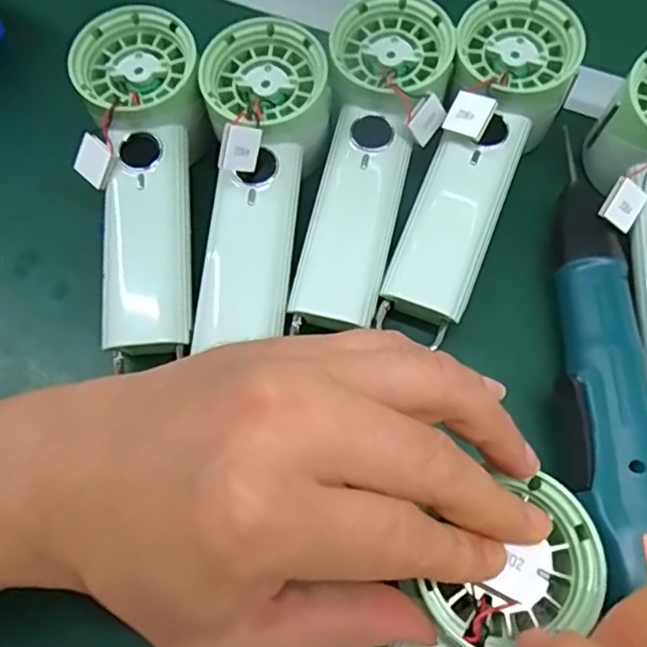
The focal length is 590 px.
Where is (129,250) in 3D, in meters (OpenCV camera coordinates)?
(-0.090, -0.034, 0.276)

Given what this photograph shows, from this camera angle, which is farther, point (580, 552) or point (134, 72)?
point (134, 72)

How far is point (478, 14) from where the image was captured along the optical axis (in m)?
0.30

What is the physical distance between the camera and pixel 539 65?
0.30m

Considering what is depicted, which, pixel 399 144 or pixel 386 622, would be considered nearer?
pixel 386 622

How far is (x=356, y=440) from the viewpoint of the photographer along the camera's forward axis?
0.510ft

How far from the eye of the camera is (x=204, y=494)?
0.14m

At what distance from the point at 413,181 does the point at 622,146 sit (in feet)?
0.34

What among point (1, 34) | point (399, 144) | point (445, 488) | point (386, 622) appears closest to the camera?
point (445, 488)

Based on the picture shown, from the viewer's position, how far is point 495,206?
291 mm

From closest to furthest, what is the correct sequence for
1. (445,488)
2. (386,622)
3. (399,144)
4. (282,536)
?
(282,536)
(445,488)
(386,622)
(399,144)

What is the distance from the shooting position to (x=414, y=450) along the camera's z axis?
15.9 cm

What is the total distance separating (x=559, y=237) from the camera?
29.5 centimetres

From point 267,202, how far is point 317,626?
0.18m

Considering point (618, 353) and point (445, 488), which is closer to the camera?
point (445, 488)

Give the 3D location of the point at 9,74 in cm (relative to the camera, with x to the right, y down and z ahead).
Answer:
(-21.6, -17.2, 40.7)

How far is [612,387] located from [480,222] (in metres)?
0.10

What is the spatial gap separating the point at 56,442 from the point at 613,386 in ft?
0.70

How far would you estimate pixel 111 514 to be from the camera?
0.514ft

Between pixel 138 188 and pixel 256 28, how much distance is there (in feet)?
0.34

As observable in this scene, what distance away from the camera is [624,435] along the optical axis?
0.24 meters

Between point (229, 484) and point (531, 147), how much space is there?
282 millimetres

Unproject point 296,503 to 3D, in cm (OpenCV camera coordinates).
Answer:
(-0.6, 4.2, 13.8)
